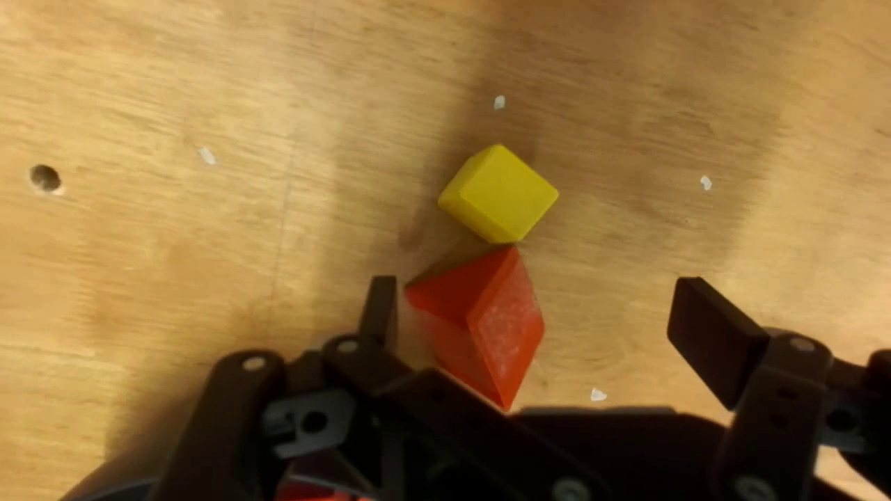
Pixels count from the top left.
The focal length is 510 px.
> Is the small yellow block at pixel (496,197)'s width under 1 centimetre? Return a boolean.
false
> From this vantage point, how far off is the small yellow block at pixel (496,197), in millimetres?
approx. 162 millimetres
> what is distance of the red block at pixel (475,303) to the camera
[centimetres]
approx. 16.0 centimetres
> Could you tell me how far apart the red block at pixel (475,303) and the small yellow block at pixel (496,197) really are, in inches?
approx. 1.4 inches
